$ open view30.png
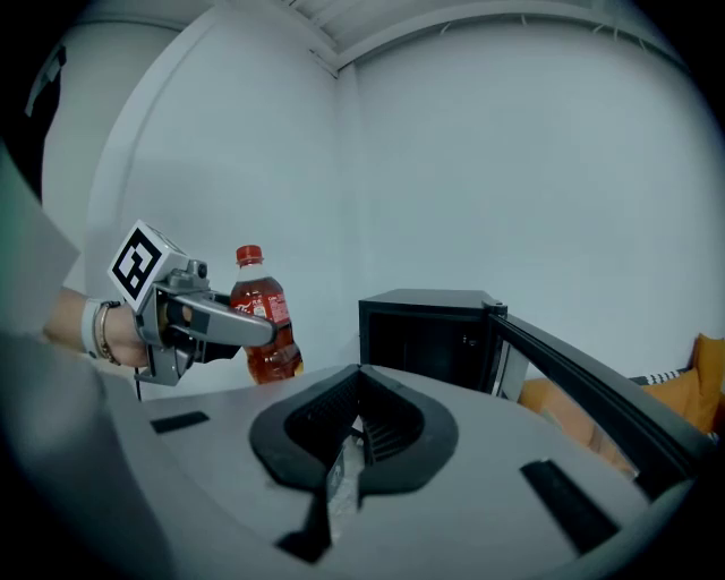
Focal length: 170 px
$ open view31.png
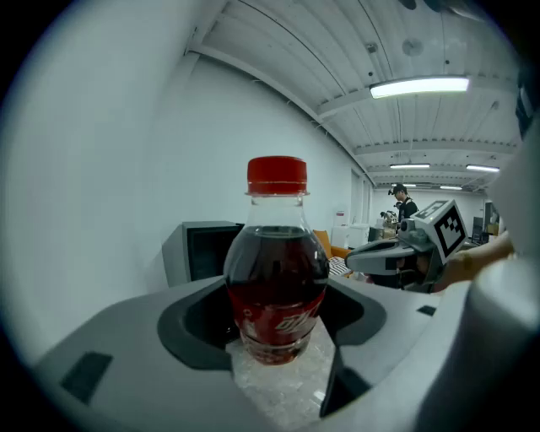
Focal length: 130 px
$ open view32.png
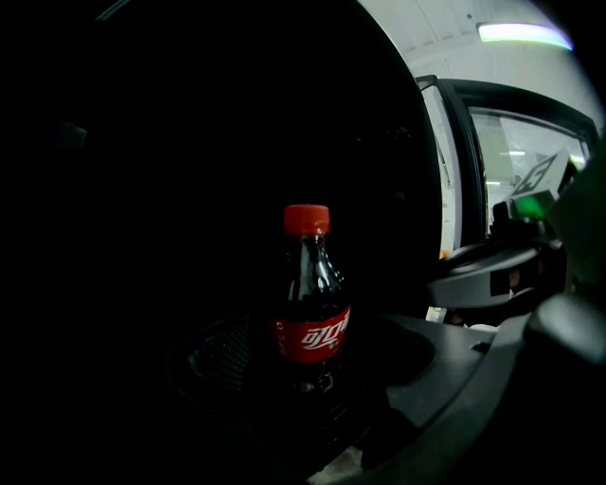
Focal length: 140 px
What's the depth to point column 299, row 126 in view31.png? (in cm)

About 175.3 centimeters

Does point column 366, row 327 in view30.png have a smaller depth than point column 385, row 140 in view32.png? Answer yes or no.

No

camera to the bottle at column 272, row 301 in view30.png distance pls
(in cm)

About 15.4 centimeters

